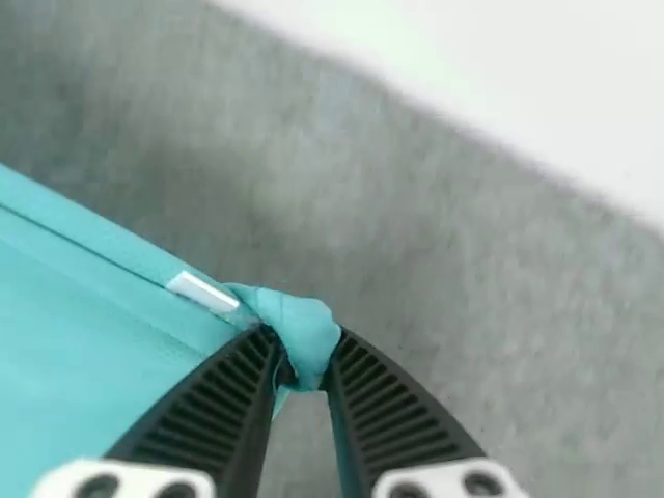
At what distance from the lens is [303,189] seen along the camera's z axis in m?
0.257

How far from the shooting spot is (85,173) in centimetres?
21.7

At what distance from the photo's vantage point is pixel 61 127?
0.713 ft

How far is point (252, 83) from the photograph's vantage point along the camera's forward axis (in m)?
0.258

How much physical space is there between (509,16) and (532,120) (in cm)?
8.2

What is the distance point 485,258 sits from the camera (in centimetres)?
29.5

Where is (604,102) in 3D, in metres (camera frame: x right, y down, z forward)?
(0.159, -0.090, 0.285)

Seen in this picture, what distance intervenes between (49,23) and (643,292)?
0.406m

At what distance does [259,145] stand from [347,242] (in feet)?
0.232

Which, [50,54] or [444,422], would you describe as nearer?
[444,422]

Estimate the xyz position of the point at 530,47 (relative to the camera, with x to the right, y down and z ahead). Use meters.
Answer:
(0.105, -0.113, 0.263)

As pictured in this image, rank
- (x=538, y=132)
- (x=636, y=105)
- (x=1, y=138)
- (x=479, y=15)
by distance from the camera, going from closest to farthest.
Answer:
(x=1, y=138)
(x=479, y=15)
(x=636, y=105)
(x=538, y=132)

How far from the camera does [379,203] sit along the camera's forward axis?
0.897 feet

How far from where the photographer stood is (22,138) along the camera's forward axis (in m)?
0.210

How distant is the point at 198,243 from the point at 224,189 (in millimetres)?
31

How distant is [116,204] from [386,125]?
15.8 cm

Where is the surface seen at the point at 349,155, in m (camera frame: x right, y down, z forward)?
(0.004, -0.055, 0.272)

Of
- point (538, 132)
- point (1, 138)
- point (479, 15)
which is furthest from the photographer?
point (538, 132)

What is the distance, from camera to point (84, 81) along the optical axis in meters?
0.225

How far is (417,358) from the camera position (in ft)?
0.862

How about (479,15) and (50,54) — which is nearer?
(50,54)

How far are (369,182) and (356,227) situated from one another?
3.0 centimetres
